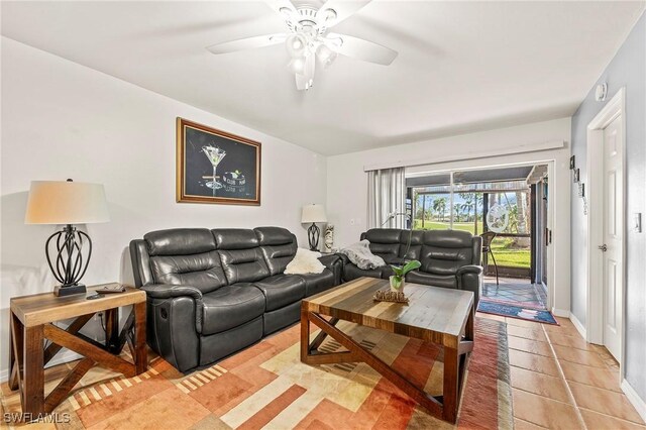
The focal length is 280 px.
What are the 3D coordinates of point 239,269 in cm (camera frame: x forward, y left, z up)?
(305, 92, -60)

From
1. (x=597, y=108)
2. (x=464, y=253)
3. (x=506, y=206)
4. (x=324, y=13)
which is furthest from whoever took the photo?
(x=506, y=206)

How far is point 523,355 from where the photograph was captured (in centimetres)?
235

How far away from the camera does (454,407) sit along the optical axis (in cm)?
154

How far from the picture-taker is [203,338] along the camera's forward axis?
6.88ft

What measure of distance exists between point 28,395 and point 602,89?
448 centimetres

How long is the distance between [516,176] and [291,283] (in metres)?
4.37

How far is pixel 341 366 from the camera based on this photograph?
6.81ft

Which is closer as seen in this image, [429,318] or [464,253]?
[429,318]

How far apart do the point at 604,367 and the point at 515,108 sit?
2564mm

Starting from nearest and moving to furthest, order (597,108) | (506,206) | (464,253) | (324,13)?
1. (324,13)
2. (597,108)
3. (464,253)
4. (506,206)

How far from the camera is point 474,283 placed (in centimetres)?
297

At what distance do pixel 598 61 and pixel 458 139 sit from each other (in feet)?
6.42

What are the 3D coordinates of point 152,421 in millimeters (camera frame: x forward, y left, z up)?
(1543, 949, -1152)

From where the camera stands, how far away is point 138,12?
169 centimetres

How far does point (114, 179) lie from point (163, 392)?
72.1 inches

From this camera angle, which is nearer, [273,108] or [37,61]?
[37,61]

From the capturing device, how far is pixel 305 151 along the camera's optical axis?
191 inches

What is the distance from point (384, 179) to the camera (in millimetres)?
4773

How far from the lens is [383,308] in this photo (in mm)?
2010

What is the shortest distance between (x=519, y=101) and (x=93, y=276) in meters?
4.40

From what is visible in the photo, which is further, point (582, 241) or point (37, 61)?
point (582, 241)

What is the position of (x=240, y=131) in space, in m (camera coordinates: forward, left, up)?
(3.66, 1.09, 1.10)
